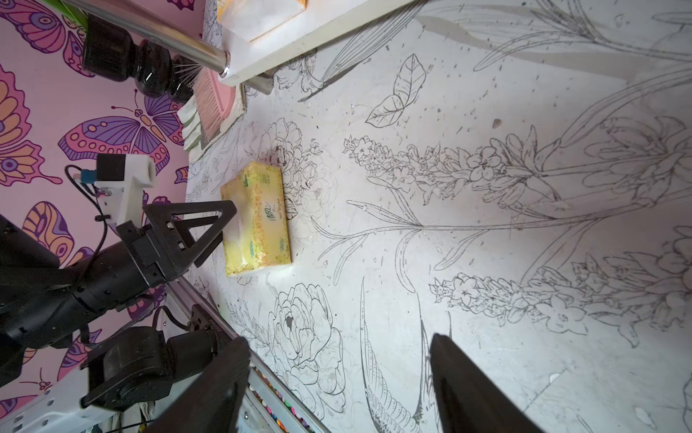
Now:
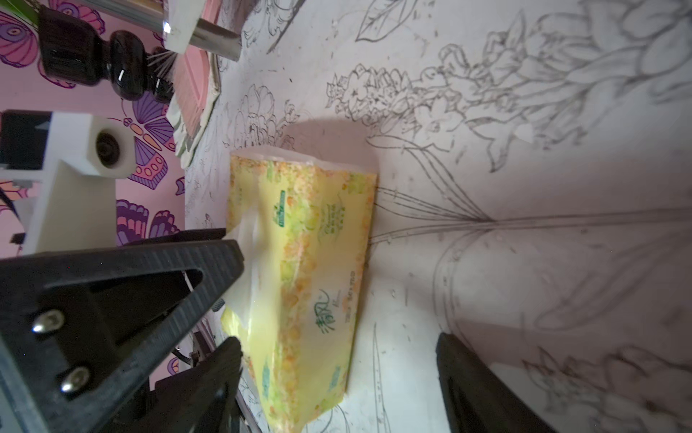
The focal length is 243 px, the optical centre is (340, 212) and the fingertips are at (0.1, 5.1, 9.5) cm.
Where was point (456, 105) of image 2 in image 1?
[412, 173]
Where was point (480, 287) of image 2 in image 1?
[415, 254]
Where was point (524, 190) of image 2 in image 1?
[434, 214]
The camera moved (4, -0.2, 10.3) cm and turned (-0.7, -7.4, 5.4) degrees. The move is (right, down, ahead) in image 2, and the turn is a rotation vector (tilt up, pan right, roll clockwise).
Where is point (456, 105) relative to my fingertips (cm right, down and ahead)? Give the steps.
Match in image 1: (412, 173)
Lens distortion: small
Corrected for the turn = (412, 173) rotated by (0.7, 7.4, -5.4) degrees = (443, 160)
Disparity in y = 160 - 105 = 55 px
Pixels from centre = 160 - 212 = -52 px
Depth = (focal length · move down - pixels from centre · move ahead) / disparity = (243 · (-0.2) - (-52) · 10.3) / 55 = (-48.6 - (-535.6)) / 55 = 487 / 55 = 8.9 cm
Right of the camera ≈ 4.2 cm
Down from the camera ≈ -3.6 cm
From the fingertips = (right, down, depth) - fingertips = (4.2, -3.6, 8.9) - (0.1, 5.1, 9.5) = (4.1, -8.7, -0.6) cm
Is that point where the fingertips would close? no
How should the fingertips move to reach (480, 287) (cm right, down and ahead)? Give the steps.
Match in image 1: (415, 254)
Lens distortion: small
Corrected for the turn = (415, 254) rotated by (0.7, 7.4, -5.4) degrees = (455, 244)
Disparity in y = 244 - 287 = -43 px
Pixels from centre = 244 - 212 = 32 px
Depth = (focal length · move down - pixels from centre · move ahead) / disparity = (243 · (-0.2) - 32 · 10.3) / (-43) = (-48.6 - 329.6) / (-43) = -378.2 / (-43) = 8.8 cm
Right of the camera ≈ 5.1 cm
Down from the camera ≈ 2.5 cm
From the fingertips = (right, down, depth) - fingertips = (5.1, 2.5, 8.8) - (0.1, 5.1, 9.5) = (5.0, -2.6, -0.7) cm
Is that point where the fingertips would close? no
